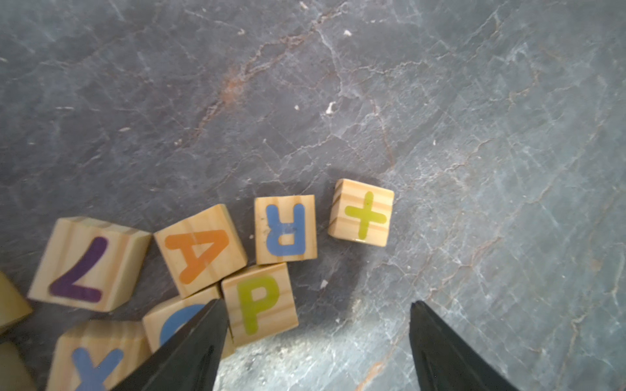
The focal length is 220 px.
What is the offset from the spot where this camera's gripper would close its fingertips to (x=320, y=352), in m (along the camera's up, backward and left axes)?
(-0.033, -0.025, -0.003)

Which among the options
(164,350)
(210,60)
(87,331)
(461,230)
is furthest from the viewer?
(461,230)

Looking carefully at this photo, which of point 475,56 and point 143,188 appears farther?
point 475,56

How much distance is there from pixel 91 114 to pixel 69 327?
0.302 ft

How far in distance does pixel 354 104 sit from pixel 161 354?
13.7 centimetres

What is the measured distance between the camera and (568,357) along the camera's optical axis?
0.515 feet

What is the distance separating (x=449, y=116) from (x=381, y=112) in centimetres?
5.2

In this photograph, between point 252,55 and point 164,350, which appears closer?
point 164,350

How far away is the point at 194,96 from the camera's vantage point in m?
0.115

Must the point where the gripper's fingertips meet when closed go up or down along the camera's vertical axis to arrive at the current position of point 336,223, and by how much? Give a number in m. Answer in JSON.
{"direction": "up", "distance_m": 0.035}

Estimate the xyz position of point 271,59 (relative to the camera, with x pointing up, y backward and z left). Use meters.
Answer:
(0.070, -0.125, 0.025)

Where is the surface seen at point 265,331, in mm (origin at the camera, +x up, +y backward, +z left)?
(-61, -102, 23)

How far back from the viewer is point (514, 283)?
15.1 cm

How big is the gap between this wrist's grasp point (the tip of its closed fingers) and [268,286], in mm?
25

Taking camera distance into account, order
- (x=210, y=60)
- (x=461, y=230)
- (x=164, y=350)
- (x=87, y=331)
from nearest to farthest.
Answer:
(x=164, y=350), (x=87, y=331), (x=210, y=60), (x=461, y=230)

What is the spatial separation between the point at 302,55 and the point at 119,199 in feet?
0.392

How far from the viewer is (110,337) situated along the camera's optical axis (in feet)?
0.292

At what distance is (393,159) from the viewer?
13.8cm

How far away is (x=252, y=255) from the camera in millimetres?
117

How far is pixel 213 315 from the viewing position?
0.278 feet

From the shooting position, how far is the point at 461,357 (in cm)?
6.4

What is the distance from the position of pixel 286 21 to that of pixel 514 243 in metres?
0.204

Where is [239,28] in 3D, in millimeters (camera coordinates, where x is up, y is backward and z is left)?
(85, -123, 43)

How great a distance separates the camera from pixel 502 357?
5.71 inches

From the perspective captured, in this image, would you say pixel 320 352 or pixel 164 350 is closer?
pixel 164 350

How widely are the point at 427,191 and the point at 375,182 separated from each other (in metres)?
0.037

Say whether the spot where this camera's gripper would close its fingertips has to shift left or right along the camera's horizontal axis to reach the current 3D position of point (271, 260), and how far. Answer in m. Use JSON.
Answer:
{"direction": "left", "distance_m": 0.021}
